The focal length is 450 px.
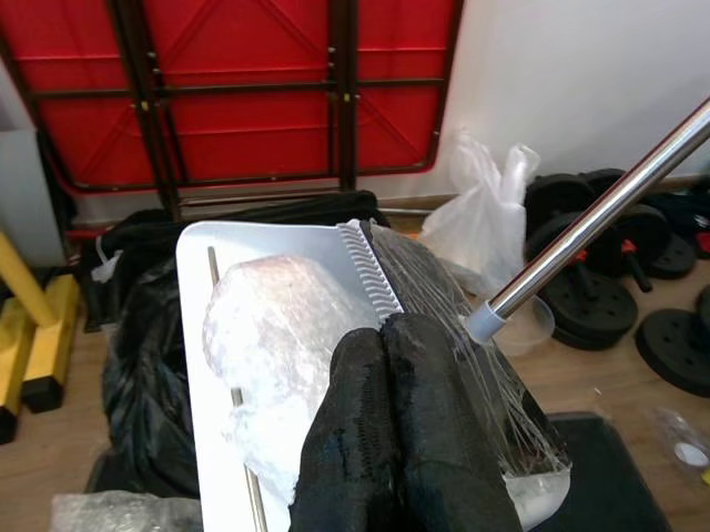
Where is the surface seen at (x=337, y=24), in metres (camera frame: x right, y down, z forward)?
(-0.044, -0.436, 0.812)

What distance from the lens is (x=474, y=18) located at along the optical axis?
3.150ft

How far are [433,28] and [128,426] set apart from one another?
0.867 meters

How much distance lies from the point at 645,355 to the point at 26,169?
1263 mm

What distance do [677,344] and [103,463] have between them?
1138mm

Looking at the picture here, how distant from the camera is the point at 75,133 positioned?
2.931 ft

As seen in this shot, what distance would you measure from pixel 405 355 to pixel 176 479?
59.5 cm

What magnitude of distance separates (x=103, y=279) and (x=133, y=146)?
307 mm

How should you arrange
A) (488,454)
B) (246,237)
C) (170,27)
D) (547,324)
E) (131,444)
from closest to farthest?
(488,454) < (246,237) < (131,444) < (170,27) < (547,324)

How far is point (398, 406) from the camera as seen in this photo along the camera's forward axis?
0.227 feet

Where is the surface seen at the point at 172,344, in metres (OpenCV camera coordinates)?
(-0.273, 0.114, 0.646)

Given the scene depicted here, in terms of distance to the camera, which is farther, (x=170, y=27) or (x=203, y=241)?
(x=170, y=27)

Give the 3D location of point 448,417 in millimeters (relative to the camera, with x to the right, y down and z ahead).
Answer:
(12, 22, 64)

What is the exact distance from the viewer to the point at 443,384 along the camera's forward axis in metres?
0.069

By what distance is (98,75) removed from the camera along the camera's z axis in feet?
2.733

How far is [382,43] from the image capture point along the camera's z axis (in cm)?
89.2

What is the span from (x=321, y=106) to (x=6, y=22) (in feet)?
1.819

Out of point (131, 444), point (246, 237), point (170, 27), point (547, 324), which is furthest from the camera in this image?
point (547, 324)

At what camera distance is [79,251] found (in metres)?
1.089

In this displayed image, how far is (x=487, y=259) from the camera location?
1.026 m

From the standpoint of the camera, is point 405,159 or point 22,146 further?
point 405,159

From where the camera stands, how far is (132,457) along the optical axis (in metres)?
0.562

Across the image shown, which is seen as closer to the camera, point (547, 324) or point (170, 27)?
point (170, 27)
